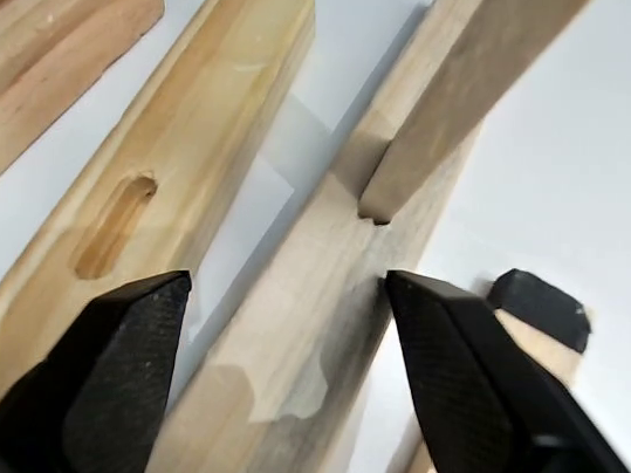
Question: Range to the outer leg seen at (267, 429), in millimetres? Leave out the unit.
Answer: 82

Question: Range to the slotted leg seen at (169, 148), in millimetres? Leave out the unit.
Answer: 106

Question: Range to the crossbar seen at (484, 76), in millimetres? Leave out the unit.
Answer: 61

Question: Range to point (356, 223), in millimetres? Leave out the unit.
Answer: 108

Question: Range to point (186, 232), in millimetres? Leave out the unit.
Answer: 98

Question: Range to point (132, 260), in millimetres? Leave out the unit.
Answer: 94

